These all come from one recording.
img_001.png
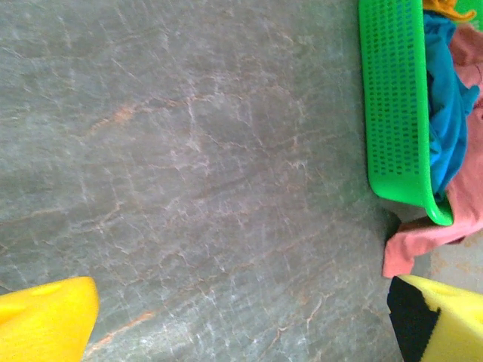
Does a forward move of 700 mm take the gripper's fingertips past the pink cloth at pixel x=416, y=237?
yes
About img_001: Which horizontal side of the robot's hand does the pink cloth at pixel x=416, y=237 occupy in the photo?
right
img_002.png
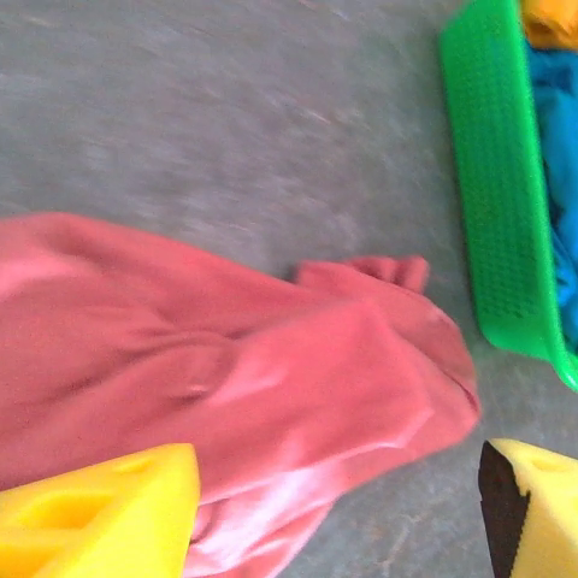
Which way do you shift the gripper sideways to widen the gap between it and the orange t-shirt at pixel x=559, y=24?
left
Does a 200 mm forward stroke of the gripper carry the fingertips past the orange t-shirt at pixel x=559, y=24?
no
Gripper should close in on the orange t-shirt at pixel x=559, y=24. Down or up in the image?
up
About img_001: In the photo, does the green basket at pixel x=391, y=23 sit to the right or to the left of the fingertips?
right
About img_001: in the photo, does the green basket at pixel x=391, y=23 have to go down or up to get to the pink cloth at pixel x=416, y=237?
down
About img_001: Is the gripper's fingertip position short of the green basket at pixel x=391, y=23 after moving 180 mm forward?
yes
